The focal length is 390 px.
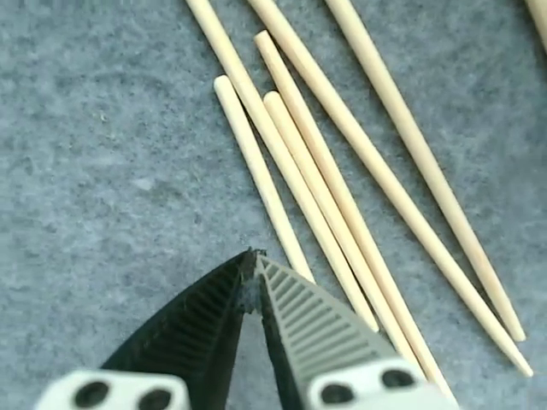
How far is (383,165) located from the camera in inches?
4.85

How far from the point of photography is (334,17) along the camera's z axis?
0.112 metres

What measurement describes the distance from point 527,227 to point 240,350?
0.114 m

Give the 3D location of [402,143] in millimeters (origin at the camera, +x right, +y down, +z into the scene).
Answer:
(41, -20, 124)

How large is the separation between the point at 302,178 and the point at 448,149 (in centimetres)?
4.8

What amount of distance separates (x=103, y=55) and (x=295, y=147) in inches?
2.52

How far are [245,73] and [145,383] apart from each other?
0.283 ft

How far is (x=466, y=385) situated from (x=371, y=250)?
0.248ft

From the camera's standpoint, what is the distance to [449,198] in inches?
4.94

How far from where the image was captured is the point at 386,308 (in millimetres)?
142

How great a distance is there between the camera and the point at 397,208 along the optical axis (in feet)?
0.426

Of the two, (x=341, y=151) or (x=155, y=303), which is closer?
(x=341, y=151)

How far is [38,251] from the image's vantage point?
139mm

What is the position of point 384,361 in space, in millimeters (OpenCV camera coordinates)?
(23, 33, 81)

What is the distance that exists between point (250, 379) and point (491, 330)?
95 mm

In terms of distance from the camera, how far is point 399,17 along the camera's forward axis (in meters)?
0.112

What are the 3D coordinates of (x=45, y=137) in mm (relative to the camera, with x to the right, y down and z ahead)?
(-73, -22, 125)

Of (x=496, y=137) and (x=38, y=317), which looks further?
(x=38, y=317)

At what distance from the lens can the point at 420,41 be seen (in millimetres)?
114

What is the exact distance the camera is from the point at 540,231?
0.437ft
